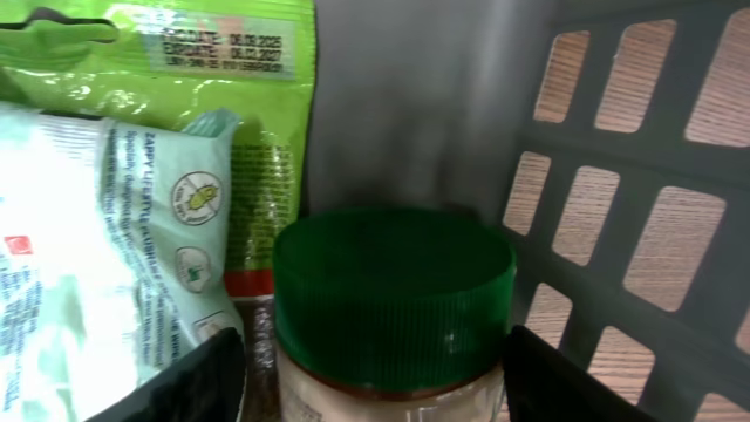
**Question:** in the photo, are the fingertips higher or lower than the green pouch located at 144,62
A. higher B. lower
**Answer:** B

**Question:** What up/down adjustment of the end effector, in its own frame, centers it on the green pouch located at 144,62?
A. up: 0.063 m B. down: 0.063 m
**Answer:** A

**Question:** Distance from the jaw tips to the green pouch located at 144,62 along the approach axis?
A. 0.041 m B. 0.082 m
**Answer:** A

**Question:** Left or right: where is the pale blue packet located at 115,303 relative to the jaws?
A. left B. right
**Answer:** A

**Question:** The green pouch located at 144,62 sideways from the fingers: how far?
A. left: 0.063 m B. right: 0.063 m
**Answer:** A

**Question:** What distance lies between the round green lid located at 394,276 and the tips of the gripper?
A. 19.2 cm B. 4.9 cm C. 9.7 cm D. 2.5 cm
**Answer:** D

